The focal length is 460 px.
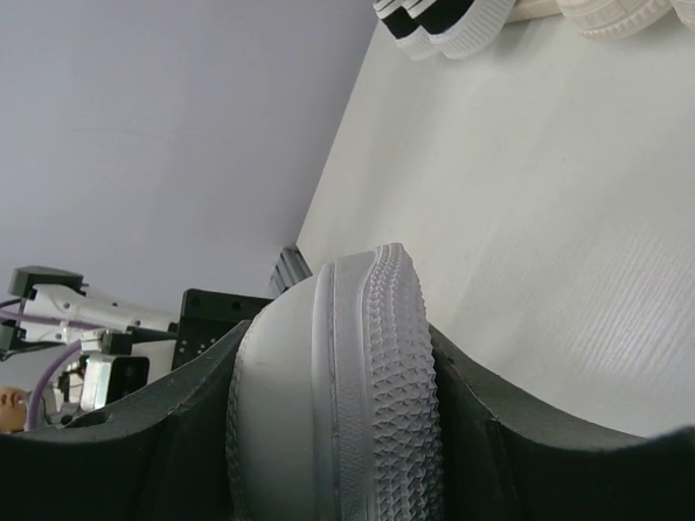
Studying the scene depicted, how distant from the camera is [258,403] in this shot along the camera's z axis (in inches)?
3.91

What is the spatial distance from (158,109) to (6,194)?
0.299m

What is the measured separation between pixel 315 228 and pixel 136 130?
35.9cm

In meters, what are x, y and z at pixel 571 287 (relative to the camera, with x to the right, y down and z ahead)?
(0.167, 0.020, 0.337)

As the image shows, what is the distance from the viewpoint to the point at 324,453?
0.090 meters

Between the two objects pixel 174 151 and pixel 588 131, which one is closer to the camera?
pixel 588 131

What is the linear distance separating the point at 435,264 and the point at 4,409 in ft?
2.220

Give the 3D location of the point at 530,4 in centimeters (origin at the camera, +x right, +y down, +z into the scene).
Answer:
(16.4, -22.9, 40.7)

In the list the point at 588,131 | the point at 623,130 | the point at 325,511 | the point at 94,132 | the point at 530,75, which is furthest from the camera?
the point at 94,132

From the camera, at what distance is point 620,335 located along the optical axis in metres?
0.295

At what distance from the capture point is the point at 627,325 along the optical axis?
293 mm

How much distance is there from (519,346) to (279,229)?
0.678 metres

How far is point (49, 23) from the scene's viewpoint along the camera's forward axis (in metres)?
0.704

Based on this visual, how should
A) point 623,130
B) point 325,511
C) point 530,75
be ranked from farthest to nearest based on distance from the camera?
point 530,75 → point 623,130 → point 325,511

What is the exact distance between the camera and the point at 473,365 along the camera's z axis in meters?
0.103

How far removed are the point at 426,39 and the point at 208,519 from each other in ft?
1.679

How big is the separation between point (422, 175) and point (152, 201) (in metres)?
0.554

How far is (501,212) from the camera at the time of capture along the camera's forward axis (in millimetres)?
420

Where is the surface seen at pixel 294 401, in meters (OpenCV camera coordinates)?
(-0.011, 0.030, 0.096)

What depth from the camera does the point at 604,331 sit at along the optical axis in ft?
1.006

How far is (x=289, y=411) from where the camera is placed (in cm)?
9.6

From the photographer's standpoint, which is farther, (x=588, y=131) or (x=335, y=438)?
(x=588, y=131)
